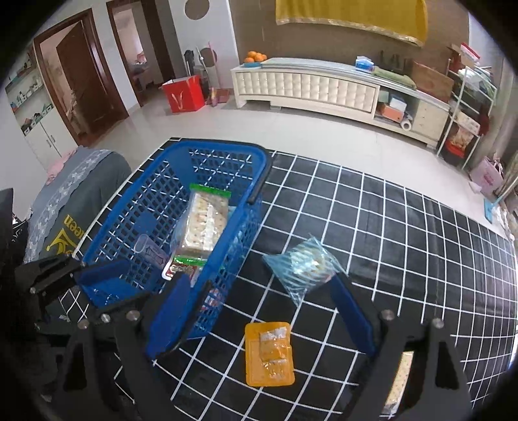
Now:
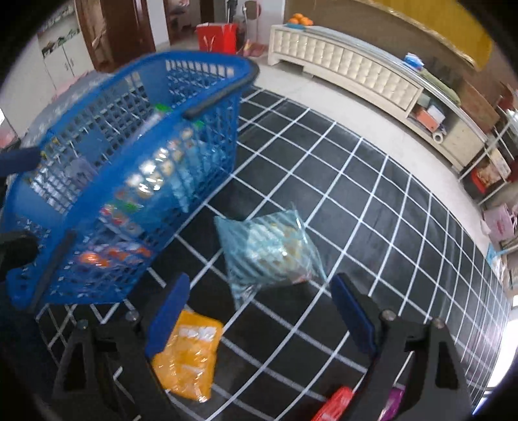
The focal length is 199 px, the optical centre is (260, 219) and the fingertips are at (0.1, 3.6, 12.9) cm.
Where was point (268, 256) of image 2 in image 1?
[307, 269]
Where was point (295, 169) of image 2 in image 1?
[302, 208]
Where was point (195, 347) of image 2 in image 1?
[275, 345]
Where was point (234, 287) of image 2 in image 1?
[292, 294]
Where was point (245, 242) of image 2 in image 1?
[290, 265]
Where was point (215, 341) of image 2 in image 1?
[287, 336]
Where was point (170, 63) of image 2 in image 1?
[192, 150]
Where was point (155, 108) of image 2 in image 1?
[189, 188]
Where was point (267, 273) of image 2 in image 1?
[310, 279]
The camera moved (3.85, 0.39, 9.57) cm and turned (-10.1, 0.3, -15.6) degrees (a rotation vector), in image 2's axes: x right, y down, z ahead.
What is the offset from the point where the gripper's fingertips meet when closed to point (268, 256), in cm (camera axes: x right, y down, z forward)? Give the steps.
In image 1: (307, 269)
Lens distortion: too large to triangulate
Estimated depth: about 15.5 cm
Right of the camera = (x - centre x) * depth / focal length = (268 - 260) * 15.5 / 199 = 0.6 cm
Down from the camera = (y - centre y) * depth / focal length = (256 - 219) * 15.5 / 199 = 2.9 cm
Offset = (right, down, depth) - fingertips = (0.6, 2.9, 15.5) - (0.1, 3.6, 12.9) = (0.5, -0.7, 2.6) cm
Would closing now pinch that exact spot? no
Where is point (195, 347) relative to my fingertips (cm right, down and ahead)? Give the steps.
In image 1: (275, 345)
Lens distortion: too large to triangulate
Estimated depth: about 14.4 cm
Right of the camera: about -5.9 cm
Down from the camera: about 11.5 cm
Offset = (right, down, depth) - fingertips = (-5.9, 11.5, 14.4) - (0.1, 3.6, 12.9) = (-6.0, 7.9, 1.5) cm
Would closing now pinch that exact spot? no
